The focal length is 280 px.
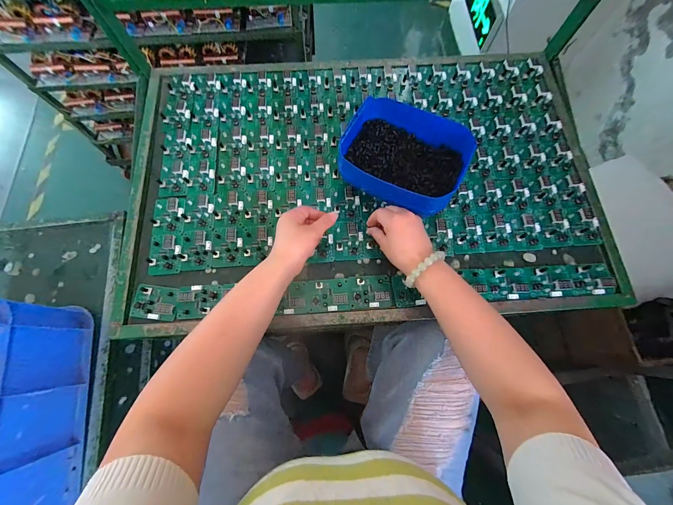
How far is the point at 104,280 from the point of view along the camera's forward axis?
1.667 ft

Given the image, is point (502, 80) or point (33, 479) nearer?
point (33, 479)

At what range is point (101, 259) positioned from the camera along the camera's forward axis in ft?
1.701

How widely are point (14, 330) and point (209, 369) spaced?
301mm

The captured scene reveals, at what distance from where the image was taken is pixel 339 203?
0.484 m

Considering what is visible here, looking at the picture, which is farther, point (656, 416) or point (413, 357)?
point (656, 416)

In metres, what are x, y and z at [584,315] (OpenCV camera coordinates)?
(0.643, 0.164, 0.733)

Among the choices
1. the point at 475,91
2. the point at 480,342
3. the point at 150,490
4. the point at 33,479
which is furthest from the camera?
the point at 475,91

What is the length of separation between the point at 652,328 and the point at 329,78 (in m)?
0.909

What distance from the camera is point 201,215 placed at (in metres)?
0.466

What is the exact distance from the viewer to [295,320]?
432mm

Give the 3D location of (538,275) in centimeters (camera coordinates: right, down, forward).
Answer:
(31.4, 3.5, 44.1)

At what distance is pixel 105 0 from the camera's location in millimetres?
426

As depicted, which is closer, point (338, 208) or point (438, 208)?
point (438, 208)

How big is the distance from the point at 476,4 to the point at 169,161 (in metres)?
1.210

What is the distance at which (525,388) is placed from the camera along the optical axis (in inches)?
11.47

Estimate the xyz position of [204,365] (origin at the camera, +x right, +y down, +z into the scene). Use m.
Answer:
(-0.129, 0.111, 0.277)

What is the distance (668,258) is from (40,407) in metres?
1.286

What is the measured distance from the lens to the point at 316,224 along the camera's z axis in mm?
397

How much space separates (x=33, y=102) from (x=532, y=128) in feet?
5.245

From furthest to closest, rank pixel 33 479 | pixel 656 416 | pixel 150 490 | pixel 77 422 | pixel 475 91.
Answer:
pixel 656 416 → pixel 475 91 → pixel 77 422 → pixel 33 479 → pixel 150 490

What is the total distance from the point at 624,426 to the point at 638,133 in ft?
2.726

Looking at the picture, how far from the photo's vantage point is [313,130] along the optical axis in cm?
52.5
